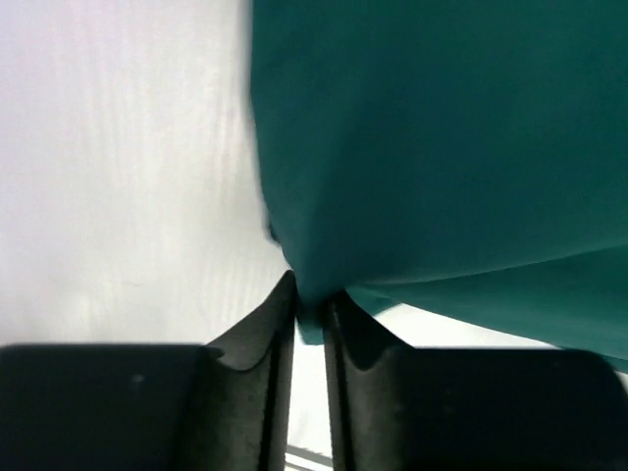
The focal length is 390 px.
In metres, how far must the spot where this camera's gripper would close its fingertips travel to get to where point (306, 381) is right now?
0.092

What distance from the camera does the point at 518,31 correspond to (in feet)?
0.332

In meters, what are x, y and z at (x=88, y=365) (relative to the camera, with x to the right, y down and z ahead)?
(-0.020, 0.011, 0.034)

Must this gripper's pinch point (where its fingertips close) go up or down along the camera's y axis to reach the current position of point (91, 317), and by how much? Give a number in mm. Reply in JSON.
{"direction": "down", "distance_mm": 29}

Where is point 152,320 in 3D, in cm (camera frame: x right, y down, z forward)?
(-9.1, 4.6, 21.5)

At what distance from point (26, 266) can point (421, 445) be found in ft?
0.810

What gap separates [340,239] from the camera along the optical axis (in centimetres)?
13.9

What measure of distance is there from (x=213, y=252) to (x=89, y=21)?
3.98 inches

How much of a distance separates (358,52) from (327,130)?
2.6 cm

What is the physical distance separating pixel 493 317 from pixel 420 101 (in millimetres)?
89

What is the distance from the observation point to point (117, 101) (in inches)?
5.91

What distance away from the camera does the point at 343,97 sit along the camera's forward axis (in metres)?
0.122

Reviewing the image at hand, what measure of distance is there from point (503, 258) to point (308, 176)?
0.243 feet

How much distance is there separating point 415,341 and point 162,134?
0.146 m

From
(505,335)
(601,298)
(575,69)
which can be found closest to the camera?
(575,69)

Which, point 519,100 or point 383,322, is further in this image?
point 383,322

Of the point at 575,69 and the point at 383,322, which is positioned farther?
the point at 383,322

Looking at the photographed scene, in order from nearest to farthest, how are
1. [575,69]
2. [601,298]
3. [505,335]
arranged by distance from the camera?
[575,69] < [601,298] < [505,335]

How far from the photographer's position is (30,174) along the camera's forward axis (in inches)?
6.97

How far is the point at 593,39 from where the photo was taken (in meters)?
0.099

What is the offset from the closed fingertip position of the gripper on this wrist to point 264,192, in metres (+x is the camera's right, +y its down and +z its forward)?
(-0.017, -0.037, 0.008)

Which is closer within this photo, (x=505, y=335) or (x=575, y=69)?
(x=575, y=69)

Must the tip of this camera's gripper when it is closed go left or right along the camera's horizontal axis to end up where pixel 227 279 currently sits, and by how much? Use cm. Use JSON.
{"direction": "left", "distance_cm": 3.9}

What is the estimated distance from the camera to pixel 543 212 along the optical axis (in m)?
0.124

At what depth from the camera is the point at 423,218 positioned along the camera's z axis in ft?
0.440

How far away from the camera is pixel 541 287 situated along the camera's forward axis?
137 millimetres

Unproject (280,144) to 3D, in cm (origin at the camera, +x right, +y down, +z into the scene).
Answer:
(-1.3, -3.4, 14.0)
